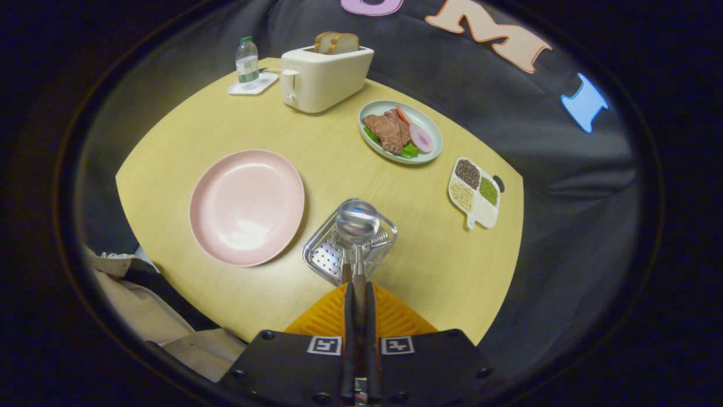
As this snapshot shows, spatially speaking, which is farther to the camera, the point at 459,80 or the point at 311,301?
the point at 459,80

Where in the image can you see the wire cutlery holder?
(327, 253)

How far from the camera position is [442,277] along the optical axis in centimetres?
30.3

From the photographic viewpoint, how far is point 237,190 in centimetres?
28.4

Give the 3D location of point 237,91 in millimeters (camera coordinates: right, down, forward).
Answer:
(-372, -391, 378)

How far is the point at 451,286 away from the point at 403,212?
7.43 inches

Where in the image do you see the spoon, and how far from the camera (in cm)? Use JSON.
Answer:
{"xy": [357, 221], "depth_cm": 18.4}

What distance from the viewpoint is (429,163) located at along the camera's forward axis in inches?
15.48

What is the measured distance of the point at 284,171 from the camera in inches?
11.96

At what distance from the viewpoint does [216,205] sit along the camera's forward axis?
10.45 inches

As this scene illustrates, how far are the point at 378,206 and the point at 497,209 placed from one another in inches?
11.36

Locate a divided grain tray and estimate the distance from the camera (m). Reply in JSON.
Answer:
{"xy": [474, 192], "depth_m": 0.365}

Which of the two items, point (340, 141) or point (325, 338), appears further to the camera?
point (340, 141)

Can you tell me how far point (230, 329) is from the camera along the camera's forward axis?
196 mm

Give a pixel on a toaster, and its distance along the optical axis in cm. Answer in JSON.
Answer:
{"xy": [319, 79], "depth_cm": 28.0}

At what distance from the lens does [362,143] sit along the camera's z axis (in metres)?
0.378

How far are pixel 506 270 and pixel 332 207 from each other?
0.432 m

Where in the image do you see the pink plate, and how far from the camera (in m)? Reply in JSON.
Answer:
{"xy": [246, 207], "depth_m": 0.280}

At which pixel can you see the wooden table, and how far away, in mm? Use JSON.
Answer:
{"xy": [312, 153], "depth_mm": 348}

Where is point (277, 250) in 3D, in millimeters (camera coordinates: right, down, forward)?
(-119, 76, 245)

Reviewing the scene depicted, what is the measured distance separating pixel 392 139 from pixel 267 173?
23.7cm

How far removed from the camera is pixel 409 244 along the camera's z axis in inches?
12.44

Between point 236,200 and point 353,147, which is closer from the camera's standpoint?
point 236,200
